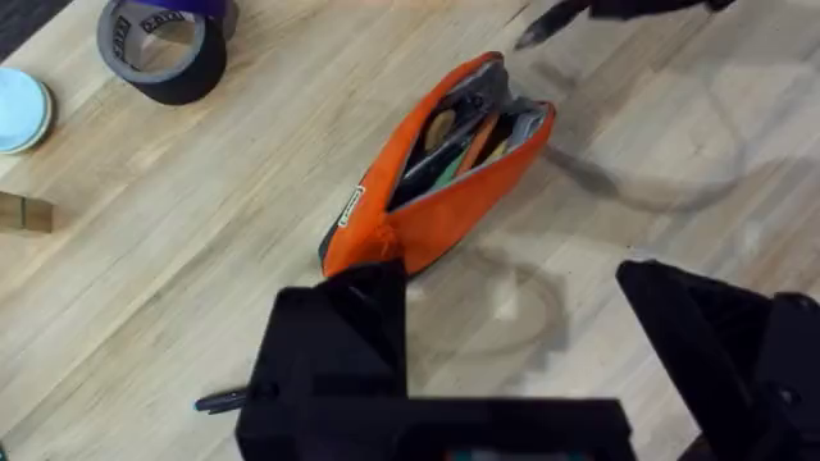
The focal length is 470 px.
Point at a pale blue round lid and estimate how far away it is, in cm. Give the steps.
Location: (19, 109)
Edges: (28, 74), (28, 150)
Apparent span = 150 - 74 = 76 px
Real span ≈ 7.0 cm
Distance = focal length × real span / apparent span = 470 × 7.0 / 76 = 43.3 cm
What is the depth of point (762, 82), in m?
0.437
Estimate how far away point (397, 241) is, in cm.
33.9
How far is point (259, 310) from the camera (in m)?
0.417
